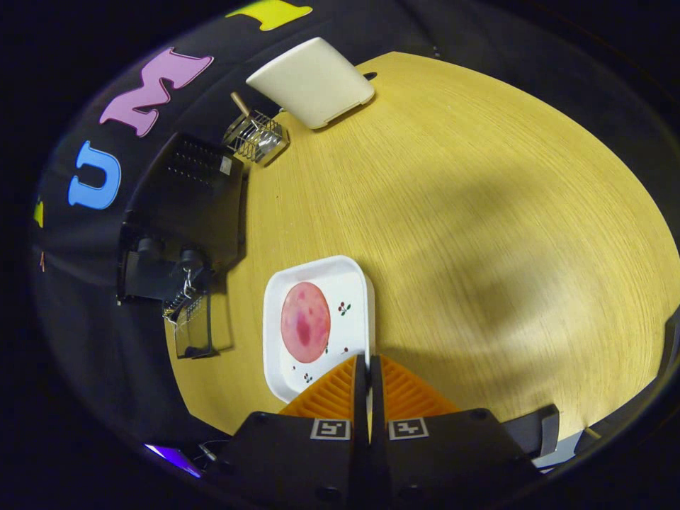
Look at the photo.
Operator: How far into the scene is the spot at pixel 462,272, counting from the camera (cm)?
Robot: 15.4 centimetres
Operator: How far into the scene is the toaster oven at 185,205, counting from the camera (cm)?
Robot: 26.7 centimetres
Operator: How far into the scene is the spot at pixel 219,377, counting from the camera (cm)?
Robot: 31.4 centimetres
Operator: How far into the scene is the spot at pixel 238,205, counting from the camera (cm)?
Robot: 36.7 centimetres
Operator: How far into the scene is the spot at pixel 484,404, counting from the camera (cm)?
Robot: 11.0 centimetres
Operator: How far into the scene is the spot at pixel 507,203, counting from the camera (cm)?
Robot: 14.4 centimetres
